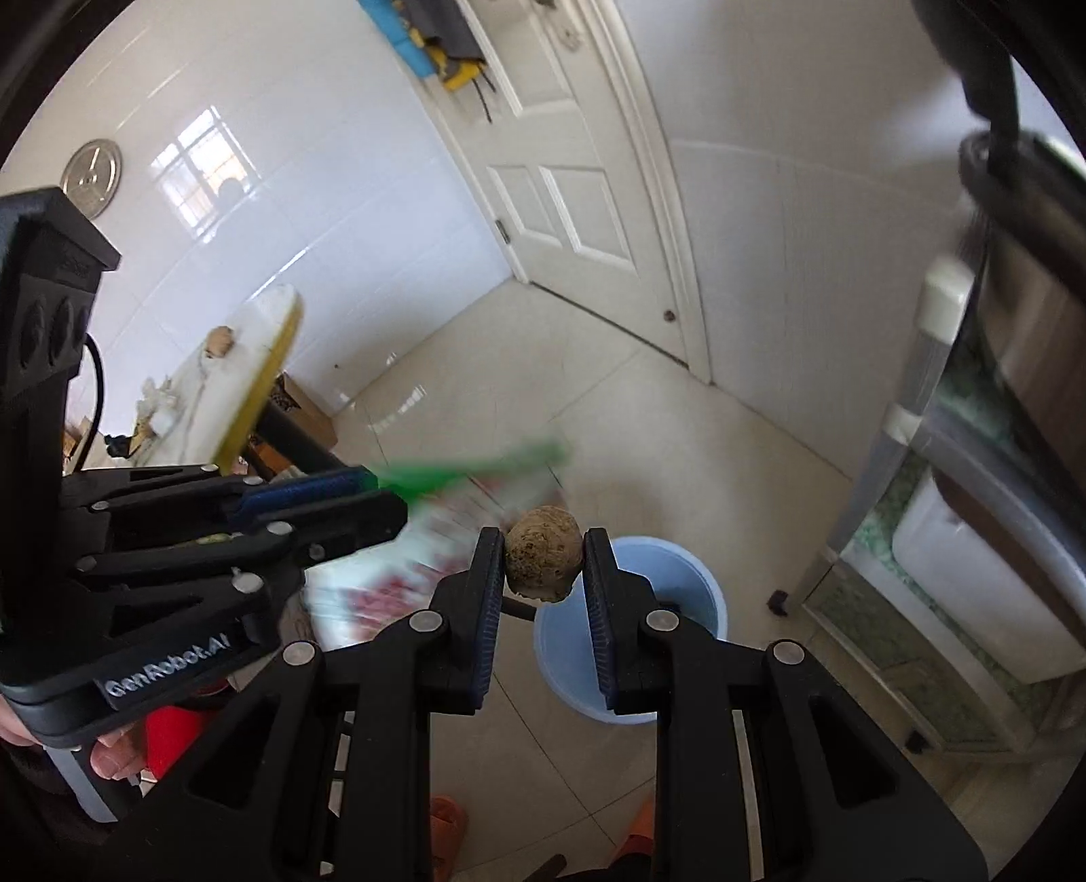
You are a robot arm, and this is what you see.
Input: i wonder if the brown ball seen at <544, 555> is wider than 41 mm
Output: Nope.
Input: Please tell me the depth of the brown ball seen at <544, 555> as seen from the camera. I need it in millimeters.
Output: Roughly 105 mm from the viewpoint.
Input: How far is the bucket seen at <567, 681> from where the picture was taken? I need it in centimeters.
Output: Its depth is about 49.0 cm.
